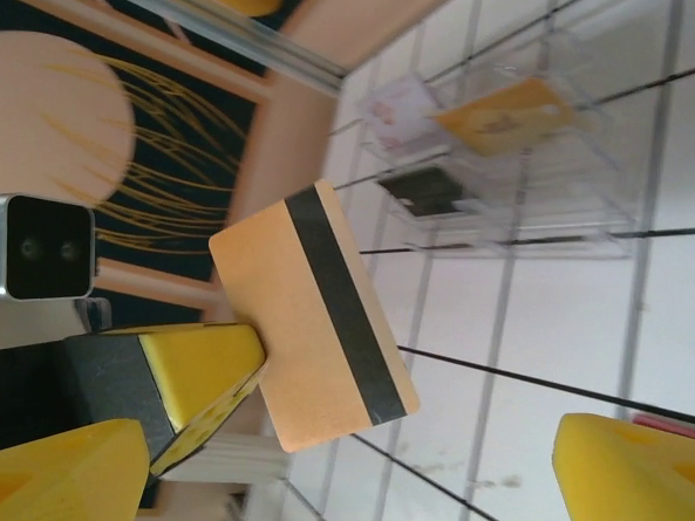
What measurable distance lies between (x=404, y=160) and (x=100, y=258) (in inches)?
18.83

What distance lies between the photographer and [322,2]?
65.3 cm

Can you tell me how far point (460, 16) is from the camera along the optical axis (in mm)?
512

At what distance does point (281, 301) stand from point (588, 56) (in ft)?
1.046

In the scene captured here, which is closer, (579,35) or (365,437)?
(579,35)

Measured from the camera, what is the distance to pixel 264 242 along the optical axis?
168mm

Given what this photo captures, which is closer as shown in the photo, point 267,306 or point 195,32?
point 267,306

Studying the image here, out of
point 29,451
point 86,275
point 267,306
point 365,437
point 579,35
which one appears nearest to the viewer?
point 29,451

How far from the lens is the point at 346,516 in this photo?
456 millimetres

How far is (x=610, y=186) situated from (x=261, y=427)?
59.4cm

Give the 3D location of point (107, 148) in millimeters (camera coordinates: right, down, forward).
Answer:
(-346, -162, 659)

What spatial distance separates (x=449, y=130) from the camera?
332 millimetres

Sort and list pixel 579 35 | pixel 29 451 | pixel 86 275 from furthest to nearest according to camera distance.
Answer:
pixel 579 35 > pixel 86 275 > pixel 29 451

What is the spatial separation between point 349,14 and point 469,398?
1.833 feet

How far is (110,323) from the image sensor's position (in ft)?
2.145

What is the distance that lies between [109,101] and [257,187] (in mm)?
245

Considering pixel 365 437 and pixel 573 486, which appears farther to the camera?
pixel 365 437

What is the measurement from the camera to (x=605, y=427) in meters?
0.080

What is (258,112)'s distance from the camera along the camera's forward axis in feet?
2.516

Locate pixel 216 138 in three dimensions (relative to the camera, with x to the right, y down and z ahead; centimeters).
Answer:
(-20.8, -19.3, 73.3)

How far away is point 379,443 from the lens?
0.443m

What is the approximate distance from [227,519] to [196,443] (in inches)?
25.52

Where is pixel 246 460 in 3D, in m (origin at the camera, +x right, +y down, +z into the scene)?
(-0.127, 0.252, 0.572)
